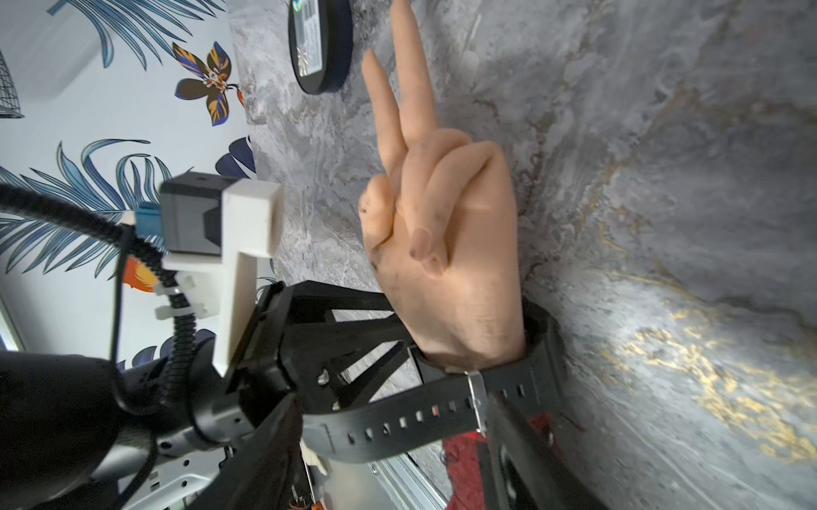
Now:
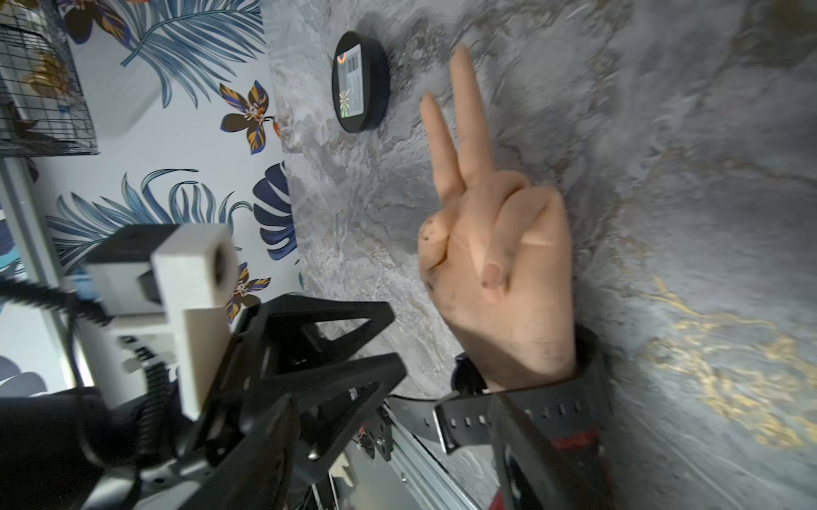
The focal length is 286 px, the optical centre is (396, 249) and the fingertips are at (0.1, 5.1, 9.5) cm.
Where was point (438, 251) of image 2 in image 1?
[381, 226]
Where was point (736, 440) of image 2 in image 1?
[736, 449]
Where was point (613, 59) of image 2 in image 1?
out of view
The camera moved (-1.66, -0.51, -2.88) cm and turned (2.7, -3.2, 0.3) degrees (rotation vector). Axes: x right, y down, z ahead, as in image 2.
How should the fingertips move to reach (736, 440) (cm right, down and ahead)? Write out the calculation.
Same point in image 1: (736, 449)
Lens distortion: small
With the camera's turn undone = (736, 449) rotated by (-2.7, 3.2, -0.3) degrees = (793, 484)
Disparity in x = 793 - 736 = 57 px
Pixels from centre = 793 - 396 = 397 px
Depth = (focal length × move right - pixels from centre × move ahead) / disparity = (286 × (-1.66) - 397 × (-2.88)) / 57 = (-474.76 - (-1143.36)) / 57 = 668.6 / 57 = 11.7 cm
Right of the camera ≈ 13.9 cm
Down from the camera ≈ 7.3 cm
Offset = (right, down, depth) - fingertips = (13.9, 7.3, 11.7) - (0.1, 5.1, 9.5) = (13.8, 2.2, 2.2) cm
Between the fingers? no
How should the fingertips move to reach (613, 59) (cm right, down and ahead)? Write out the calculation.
Same point in image 1: out of view, so can't triangulate
Estimated depth ≈ 12.9 cm
Right of the camera ≈ 9.9 cm
Down from the camera ≈ -8.0 cm
Offset = (right, down, depth) - fingertips = (9.9, -8.0, 12.9) - (0.1, 5.1, 9.5) = (9.8, -13.1, 3.4) cm
Between the fingers? no
